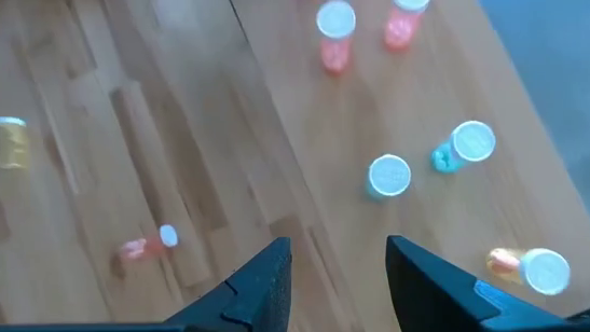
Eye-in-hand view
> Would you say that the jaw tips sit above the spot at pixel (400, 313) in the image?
Yes.
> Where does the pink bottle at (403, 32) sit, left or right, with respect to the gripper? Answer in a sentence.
Aligning the TCP with the pink bottle at (403, 32) requires a shift to the right.
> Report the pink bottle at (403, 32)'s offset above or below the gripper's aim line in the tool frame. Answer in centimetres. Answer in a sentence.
The up/down move of the end effector in its own frame that lines it up with the pink bottle at (403, 32) is 7.6 cm up.
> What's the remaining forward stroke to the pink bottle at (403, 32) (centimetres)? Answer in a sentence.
The axial distance from the jaws to the pink bottle at (403, 32) is 20.6 cm.
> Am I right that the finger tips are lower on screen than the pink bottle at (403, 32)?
Yes.
